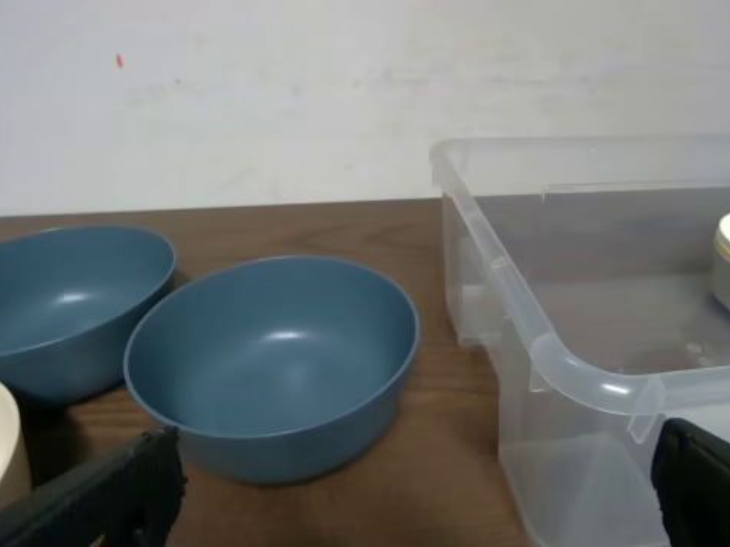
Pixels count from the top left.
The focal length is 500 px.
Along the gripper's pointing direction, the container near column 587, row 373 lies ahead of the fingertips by 0.06 m.
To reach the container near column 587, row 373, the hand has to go right.
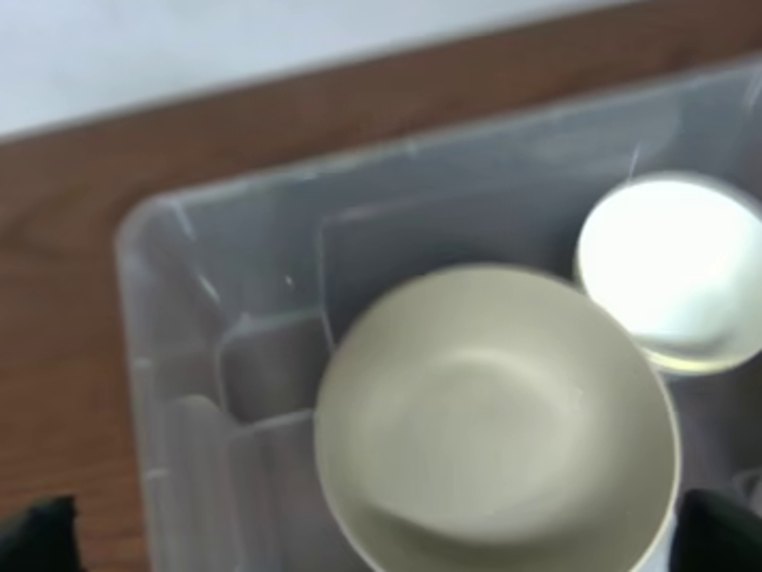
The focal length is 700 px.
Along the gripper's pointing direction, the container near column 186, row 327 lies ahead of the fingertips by 0.26 m.
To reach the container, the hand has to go left.
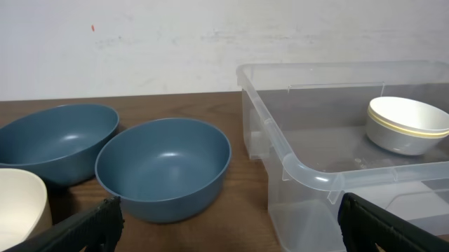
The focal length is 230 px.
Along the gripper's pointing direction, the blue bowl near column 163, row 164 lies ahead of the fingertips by 0.21 m.
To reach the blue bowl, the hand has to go left.
